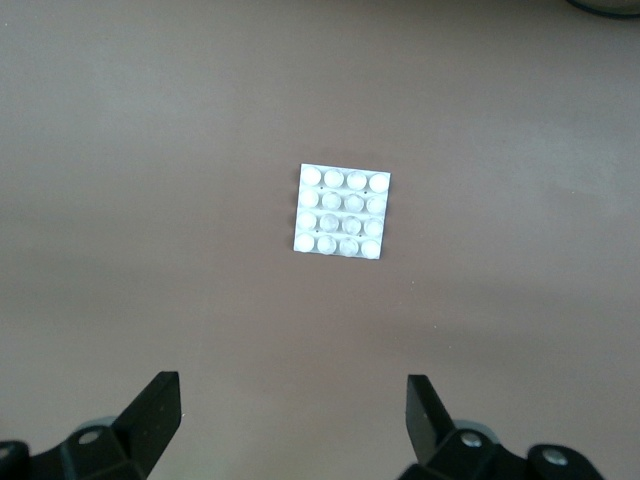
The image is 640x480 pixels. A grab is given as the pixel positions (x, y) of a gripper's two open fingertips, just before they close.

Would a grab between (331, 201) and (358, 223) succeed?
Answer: No

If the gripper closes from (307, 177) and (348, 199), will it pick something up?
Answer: No

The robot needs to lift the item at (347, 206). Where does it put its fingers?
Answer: [[343, 216], [364, 189]]

